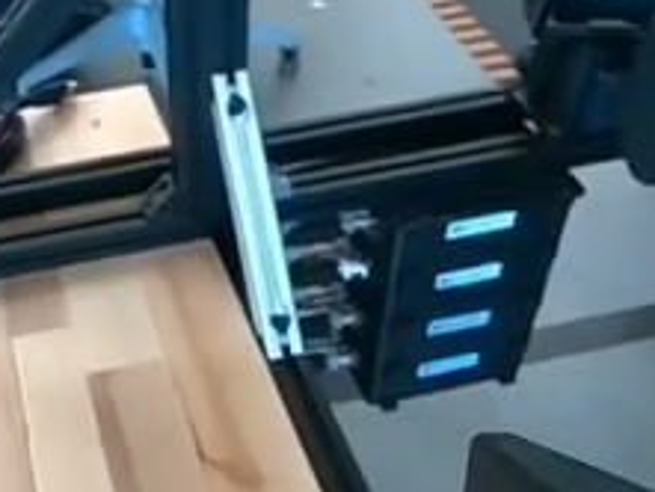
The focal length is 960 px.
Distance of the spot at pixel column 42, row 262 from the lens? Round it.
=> 56 cm.
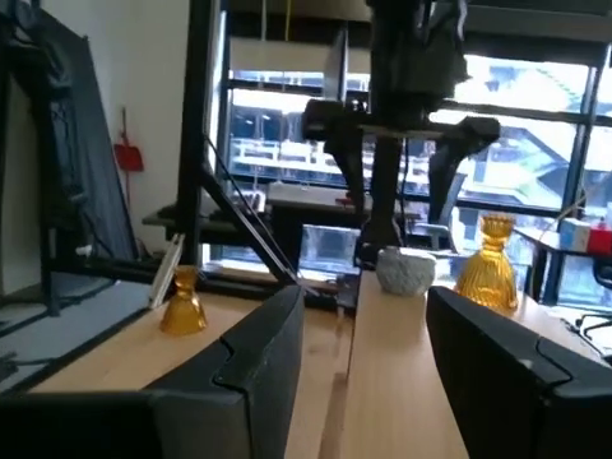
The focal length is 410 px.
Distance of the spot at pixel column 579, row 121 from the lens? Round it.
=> 328 cm.
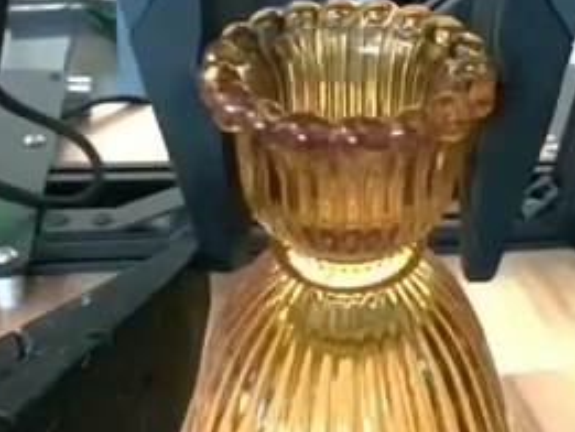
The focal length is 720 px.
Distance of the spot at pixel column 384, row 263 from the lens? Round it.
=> 10 cm.
